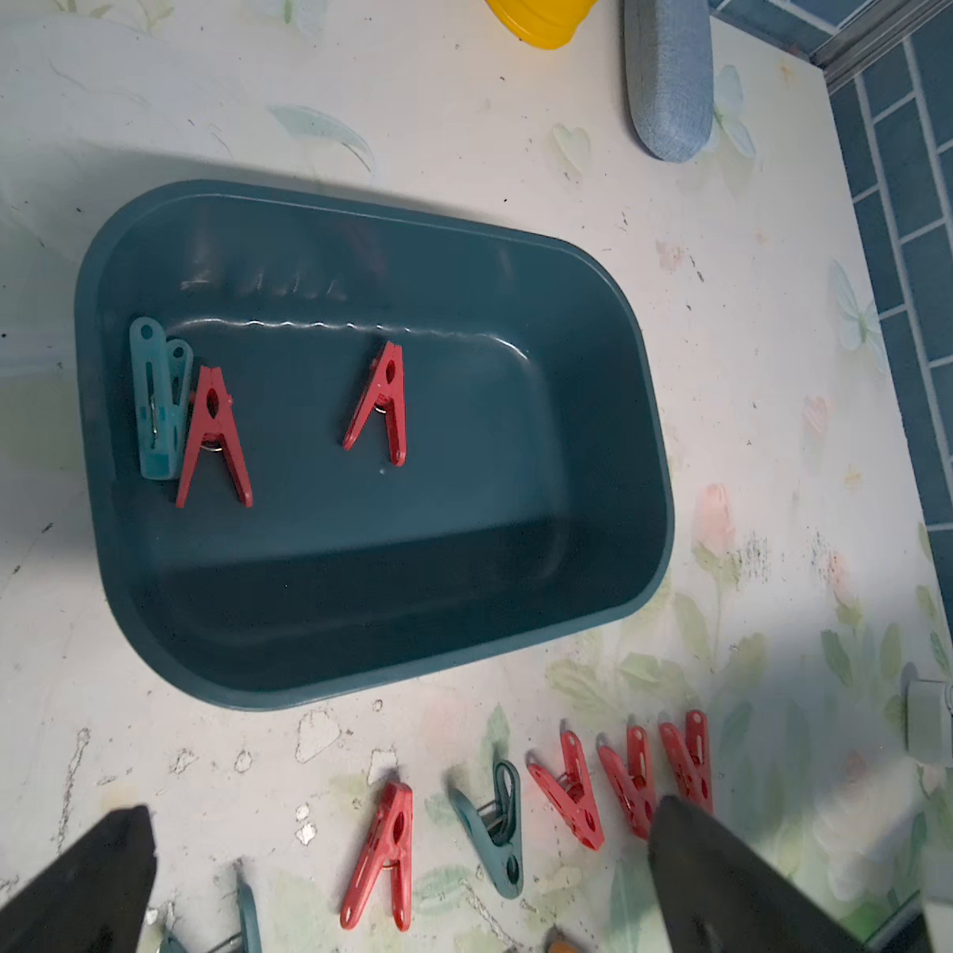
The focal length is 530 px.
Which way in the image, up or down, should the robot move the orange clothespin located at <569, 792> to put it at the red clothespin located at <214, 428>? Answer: Up.
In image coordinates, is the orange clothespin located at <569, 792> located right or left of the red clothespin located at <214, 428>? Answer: Right.
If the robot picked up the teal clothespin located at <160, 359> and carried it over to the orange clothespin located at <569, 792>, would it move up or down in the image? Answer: Down.
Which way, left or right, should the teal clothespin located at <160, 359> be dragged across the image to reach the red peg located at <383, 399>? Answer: Right.
